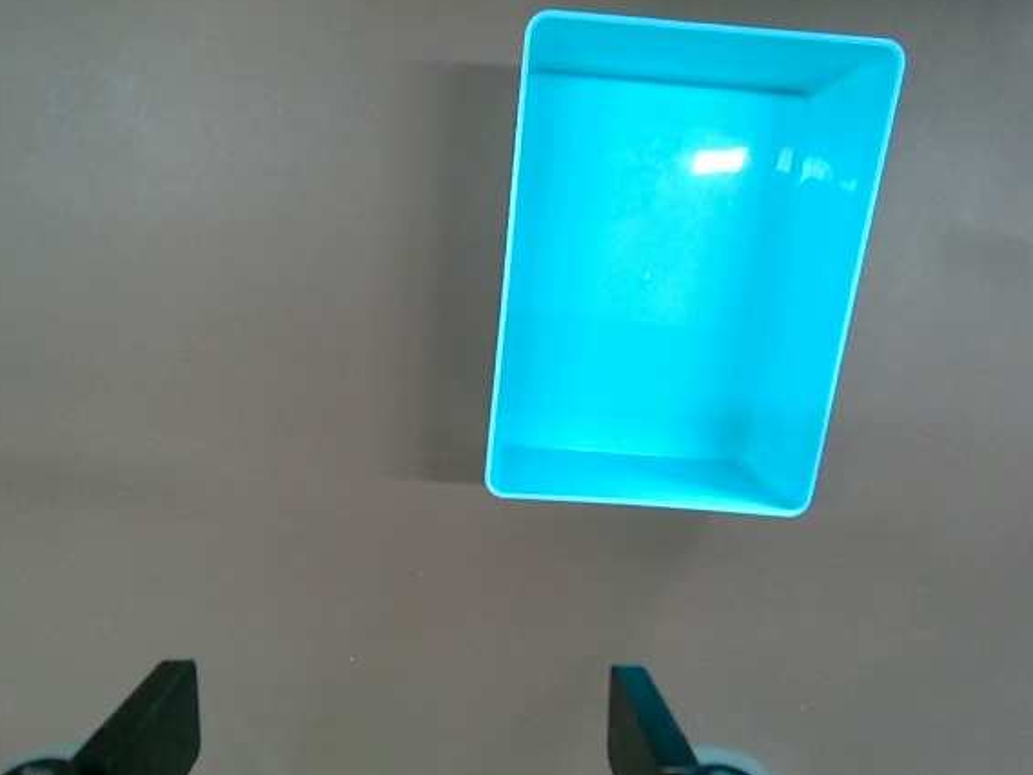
Give your best guess for how wide the turquoise bin seen at (699, 160) is.
Answer:
9.9 inches
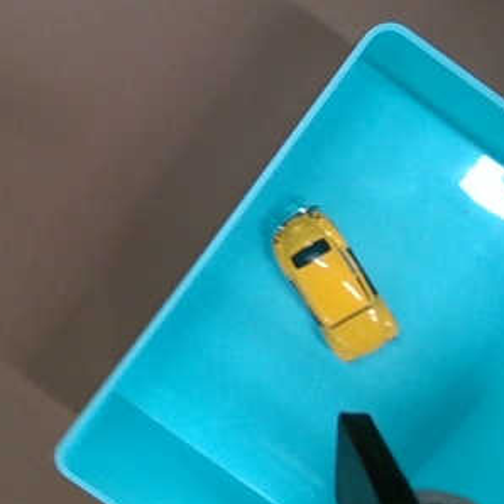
Give your best guess for how wide the yellow beetle car seen at (315, 254) is.
Answer:
1.6 inches
